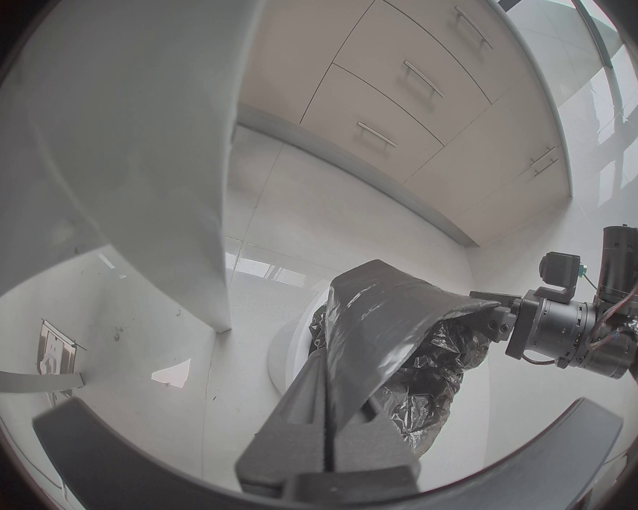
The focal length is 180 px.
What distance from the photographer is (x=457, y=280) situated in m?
0.822

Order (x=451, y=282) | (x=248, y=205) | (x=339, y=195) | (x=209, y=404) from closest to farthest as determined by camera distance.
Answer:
(x=209, y=404)
(x=248, y=205)
(x=339, y=195)
(x=451, y=282)

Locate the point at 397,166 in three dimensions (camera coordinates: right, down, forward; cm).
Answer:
(29.4, -33.5, 61.5)

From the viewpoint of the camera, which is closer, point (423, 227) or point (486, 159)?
point (486, 159)

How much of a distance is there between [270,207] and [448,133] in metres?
0.624

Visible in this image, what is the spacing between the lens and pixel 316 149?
66.1cm

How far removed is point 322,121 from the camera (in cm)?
51.1

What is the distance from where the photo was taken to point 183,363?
25.4cm

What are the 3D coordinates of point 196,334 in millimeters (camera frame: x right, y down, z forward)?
(-228, 147, 287)

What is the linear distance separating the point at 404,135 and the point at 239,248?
23.84 inches

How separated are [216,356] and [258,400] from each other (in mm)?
114

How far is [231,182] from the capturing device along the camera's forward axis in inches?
18.40

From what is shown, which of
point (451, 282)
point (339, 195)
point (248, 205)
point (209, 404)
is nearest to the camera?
point (209, 404)

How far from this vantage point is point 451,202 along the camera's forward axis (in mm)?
701

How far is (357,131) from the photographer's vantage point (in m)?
0.526

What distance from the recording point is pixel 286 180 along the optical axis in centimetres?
55.9

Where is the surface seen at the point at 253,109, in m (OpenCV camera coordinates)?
(-0.226, -0.490, 0.502)

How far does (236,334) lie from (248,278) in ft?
0.394

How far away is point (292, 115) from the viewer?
50.1 cm

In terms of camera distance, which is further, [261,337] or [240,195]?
[240,195]

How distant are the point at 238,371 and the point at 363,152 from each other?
28.57 inches

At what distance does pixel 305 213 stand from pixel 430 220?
0.759 metres
